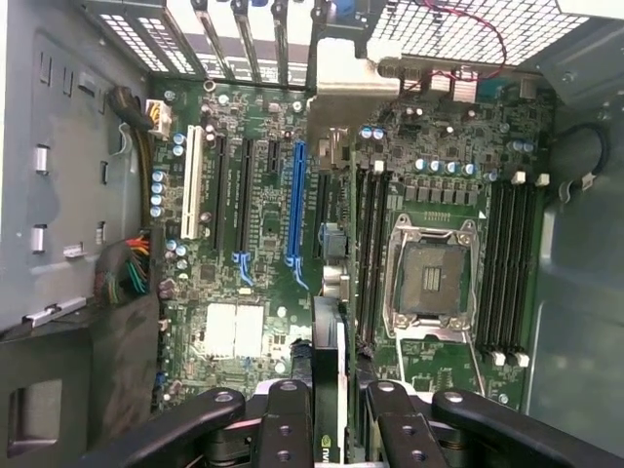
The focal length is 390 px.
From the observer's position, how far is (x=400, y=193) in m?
0.311

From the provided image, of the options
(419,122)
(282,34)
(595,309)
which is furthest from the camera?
(419,122)

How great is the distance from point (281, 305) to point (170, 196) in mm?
123

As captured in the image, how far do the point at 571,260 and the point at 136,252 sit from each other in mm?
322

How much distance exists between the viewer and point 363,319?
1.029 ft

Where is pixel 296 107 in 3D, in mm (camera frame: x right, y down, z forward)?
(-11, -103, 302)

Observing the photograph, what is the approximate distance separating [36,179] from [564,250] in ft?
1.148

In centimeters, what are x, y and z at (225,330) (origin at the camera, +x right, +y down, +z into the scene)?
(-6.8, 7.3, 30.5)

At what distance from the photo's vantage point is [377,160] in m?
0.306

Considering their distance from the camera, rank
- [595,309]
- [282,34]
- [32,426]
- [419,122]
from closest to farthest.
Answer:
[32,426], [282,34], [595,309], [419,122]

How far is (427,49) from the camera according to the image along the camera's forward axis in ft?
0.853

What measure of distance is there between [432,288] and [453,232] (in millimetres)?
49

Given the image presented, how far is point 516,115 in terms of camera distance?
1.025ft

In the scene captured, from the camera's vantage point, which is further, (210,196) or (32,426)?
(210,196)

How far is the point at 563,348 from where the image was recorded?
0.942 feet

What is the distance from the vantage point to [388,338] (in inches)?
12.43

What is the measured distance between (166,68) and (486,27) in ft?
0.707

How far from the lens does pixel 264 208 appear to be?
1.004 ft

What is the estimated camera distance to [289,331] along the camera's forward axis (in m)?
0.313

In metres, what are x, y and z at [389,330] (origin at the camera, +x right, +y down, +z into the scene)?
(0.064, 0.075, 0.315)

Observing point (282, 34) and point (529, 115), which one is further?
point (529, 115)

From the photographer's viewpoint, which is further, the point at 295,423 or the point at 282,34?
the point at 282,34

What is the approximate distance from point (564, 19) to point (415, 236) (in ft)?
0.547
